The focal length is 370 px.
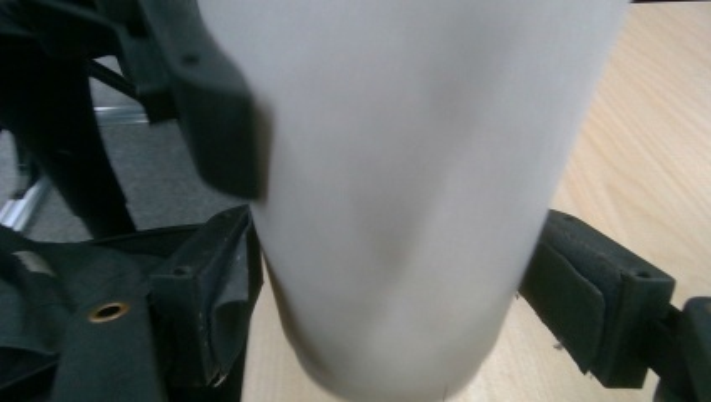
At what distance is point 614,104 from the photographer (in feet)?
1.03

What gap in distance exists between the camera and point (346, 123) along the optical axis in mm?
61

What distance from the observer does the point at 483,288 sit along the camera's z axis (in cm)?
9.2

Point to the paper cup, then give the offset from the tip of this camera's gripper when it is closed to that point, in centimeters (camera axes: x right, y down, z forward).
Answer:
[394,183], offset (-0.1, -1.0, -4.4)

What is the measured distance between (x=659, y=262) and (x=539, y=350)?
10.3 cm

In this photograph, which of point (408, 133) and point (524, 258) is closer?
point (408, 133)

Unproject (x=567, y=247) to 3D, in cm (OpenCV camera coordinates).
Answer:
(4.7, 1.0, 8.0)

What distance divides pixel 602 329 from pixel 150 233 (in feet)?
1.52

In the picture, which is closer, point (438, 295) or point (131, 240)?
point (438, 295)

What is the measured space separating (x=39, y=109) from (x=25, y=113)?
0.034ft

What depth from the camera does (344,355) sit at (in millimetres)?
104

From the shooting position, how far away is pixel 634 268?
67 mm

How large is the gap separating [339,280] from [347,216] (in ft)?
0.07

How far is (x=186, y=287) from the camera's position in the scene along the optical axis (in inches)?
2.53

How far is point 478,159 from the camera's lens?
0.183 feet

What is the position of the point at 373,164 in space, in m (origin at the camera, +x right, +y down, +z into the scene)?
(0.003, -0.006, 0.066)

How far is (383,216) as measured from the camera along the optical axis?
0.07m

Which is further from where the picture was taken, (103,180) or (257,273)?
(103,180)
